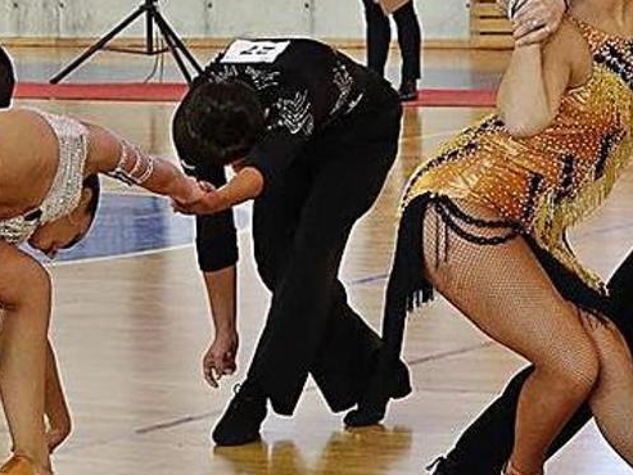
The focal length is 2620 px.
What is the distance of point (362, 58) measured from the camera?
20.8 m

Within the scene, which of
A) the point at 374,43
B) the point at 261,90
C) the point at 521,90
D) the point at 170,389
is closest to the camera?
the point at 521,90

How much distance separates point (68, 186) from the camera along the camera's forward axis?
18.1 ft

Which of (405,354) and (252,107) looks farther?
(405,354)

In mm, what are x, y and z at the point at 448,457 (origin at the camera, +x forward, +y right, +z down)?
(5815, 292, 486)

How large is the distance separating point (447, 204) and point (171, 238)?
212 inches

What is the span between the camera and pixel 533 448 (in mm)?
5504

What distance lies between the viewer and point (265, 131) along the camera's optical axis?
6078 mm

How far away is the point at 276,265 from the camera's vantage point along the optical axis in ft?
22.6

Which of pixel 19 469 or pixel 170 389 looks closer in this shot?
pixel 19 469

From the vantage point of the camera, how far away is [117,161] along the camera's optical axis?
221 inches

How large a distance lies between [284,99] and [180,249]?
4166 mm

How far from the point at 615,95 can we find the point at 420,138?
8743 mm

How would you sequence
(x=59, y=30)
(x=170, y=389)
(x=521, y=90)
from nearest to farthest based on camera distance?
(x=521, y=90) < (x=170, y=389) < (x=59, y=30)

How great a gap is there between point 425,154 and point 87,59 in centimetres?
777

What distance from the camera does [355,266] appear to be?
32.0ft

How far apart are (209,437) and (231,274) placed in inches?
17.3

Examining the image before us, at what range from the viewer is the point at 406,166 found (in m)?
12.8

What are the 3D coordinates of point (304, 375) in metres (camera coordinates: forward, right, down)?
(6.75, -0.03, 0.35)

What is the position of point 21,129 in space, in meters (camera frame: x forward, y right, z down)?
(5.46, -0.61, -0.23)

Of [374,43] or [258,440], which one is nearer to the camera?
[258,440]

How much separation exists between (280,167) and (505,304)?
882mm

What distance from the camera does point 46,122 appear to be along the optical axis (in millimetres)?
5529
